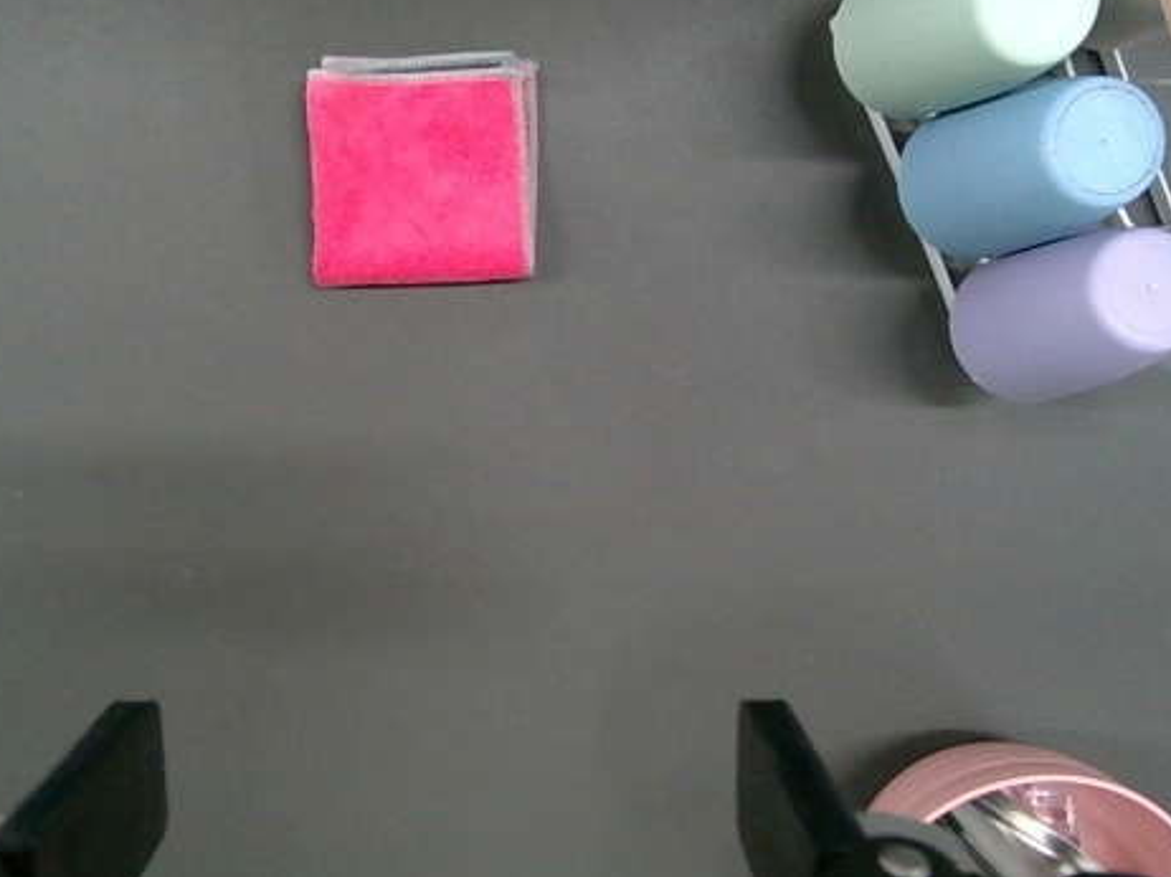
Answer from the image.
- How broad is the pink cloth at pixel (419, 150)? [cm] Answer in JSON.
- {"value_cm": 11.8}
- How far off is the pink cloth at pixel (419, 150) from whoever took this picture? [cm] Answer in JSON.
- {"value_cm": 52.4}
